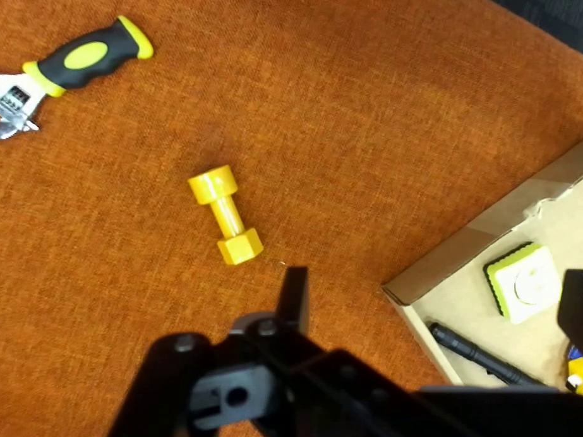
Operator: How wide is the yellow-green block located at <524, 283> from the gripper's point of view (m)?
Robot: 0.055 m
Operator: How far off is the open cardboard box located at <515, 215> from whoever took this picture (m)?
Robot: 0.347 m
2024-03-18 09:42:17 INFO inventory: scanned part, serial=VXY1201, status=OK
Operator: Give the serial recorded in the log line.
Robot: VXY1201
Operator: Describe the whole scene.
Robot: A robot gripper reaches in from the bottom over an orange-brown fabric surface. A yellow dumbbell-shaped object that looks like a toy bolt lies near the middle, with a wrench at the upper left. On the right, an open cardboard box holds a few items, including a black stick-like object and a pale block with a dark edge.
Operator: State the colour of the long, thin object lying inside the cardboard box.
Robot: The long, thin object is black.
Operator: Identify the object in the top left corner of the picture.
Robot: It is an adjustable wrench with a padded handle.
